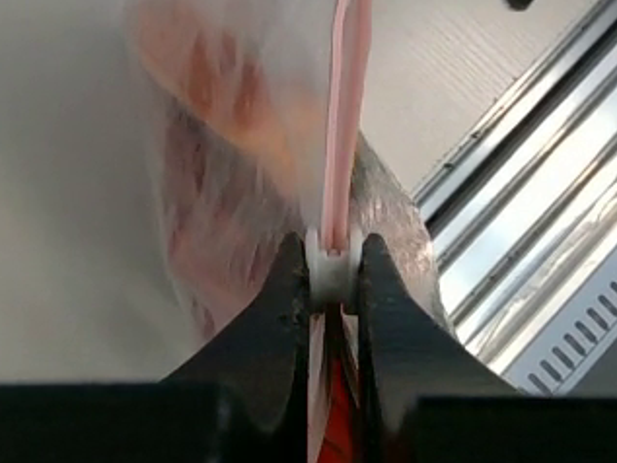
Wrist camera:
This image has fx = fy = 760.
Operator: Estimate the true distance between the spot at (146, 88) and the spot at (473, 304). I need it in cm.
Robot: Between the spot at (146, 88) and the spot at (473, 304), the distance is 23.2 centimeters.
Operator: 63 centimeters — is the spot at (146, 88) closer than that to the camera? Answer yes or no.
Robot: yes
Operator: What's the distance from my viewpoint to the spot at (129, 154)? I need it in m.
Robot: From the lens, the spot at (129, 154) is about 0.438 meters away.
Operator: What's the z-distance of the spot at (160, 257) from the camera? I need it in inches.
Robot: In this image, the depth of the spot at (160, 257) is roughly 17.5 inches.
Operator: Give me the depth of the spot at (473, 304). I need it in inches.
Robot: Measured from the camera, the spot at (473, 304) is 18.3 inches away.
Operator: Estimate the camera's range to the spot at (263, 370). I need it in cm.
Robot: The z-distance from the camera to the spot at (263, 370) is 8.7 centimeters.
